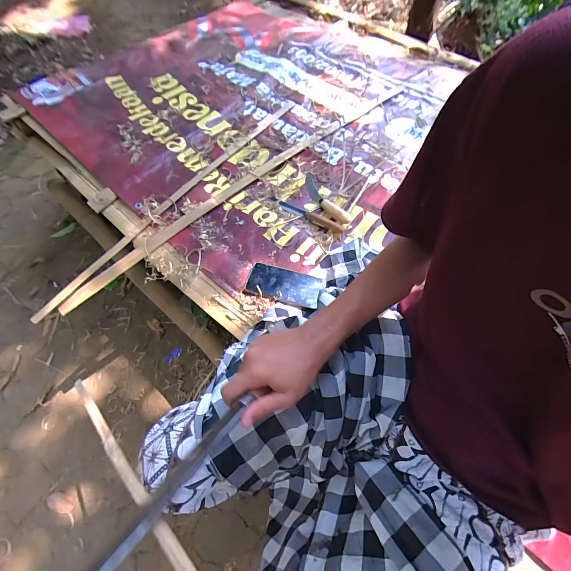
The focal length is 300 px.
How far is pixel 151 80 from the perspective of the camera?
1.048 metres

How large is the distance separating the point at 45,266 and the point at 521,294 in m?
1.535

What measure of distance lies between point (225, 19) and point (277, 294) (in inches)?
55.95

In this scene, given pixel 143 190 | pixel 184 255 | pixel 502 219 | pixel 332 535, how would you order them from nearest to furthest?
pixel 502 219, pixel 332 535, pixel 184 255, pixel 143 190

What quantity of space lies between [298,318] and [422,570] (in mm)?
335

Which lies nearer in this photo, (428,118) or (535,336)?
(535,336)

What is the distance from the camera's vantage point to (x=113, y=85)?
1.047 metres

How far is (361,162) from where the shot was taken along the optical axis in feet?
2.651

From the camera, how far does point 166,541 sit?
235mm

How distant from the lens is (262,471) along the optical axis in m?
0.402

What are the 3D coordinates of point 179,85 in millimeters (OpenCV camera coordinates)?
(-354, -670, 1019)

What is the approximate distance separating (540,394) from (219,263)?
0.605m

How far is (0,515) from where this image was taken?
85.7cm

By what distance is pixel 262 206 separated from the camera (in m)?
0.778

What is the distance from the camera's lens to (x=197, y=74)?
3.643ft

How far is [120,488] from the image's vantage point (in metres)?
0.917

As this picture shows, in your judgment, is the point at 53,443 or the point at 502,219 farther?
the point at 53,443

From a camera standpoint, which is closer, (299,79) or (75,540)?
(75,540)

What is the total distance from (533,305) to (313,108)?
3.127 feet

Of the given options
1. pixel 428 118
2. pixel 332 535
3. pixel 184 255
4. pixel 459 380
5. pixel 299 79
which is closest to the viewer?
pixel 459 380

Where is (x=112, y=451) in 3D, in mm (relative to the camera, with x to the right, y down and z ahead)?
(-184, 176, 323)

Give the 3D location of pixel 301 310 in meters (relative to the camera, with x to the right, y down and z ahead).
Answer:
(0.033, 0.052, 0.642)

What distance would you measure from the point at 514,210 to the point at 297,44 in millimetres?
1323
